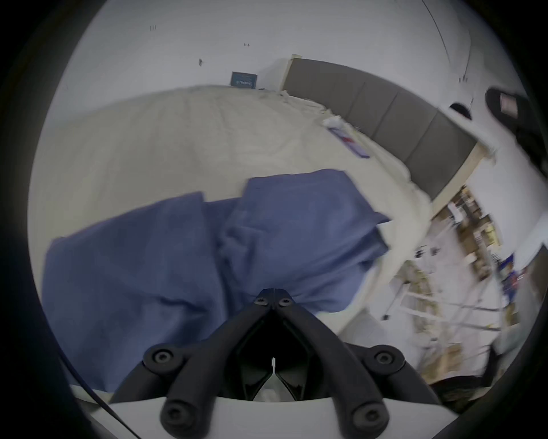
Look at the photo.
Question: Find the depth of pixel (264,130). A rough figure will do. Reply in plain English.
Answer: 33 centimetres, roughly.

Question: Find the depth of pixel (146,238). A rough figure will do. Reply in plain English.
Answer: 11 centimetres, roughly.

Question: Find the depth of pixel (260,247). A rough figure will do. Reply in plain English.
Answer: 14 centimetres, roughly.

